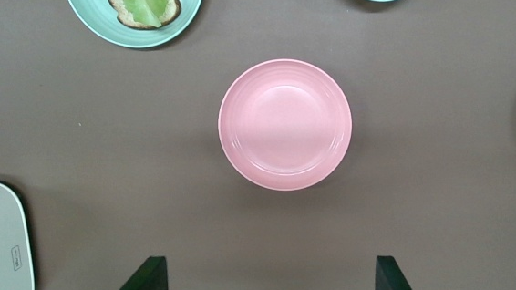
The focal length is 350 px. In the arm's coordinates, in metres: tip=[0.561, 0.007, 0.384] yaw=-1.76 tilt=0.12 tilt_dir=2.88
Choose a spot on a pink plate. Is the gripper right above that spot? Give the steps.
Pink plate: pixel (284, 113)
Spot straight below the gripper: (290, 119)
Error right in the picture: about -0.007 m
Error up in the picture: about 0.010 m
Picture right, in the arm's axes = (cos(yaw), sin(yaw)) = (cos(-1.76), sin(-1.76)) = (-0.188, -0.982)
Picture up, in the arm's axes = (-sin(yaw), cos(yaw)) = (0.982, -0.188)
Move = error right * picture right + error up * picture up = -0.007 * (-0.188, -0.982) + 0.010 * (0.982, -0.188) = (0.011, 0.005) m
Target = tip + move = (0.561, 0.007) + (0.011, 0.005) = (0.572, 0.012) m
Length of the move = sqrt(0.011^2 + 0.005^2) = 0.012 m
Lined up (within 0.02 m)? 0.012 < 0.02, so yes
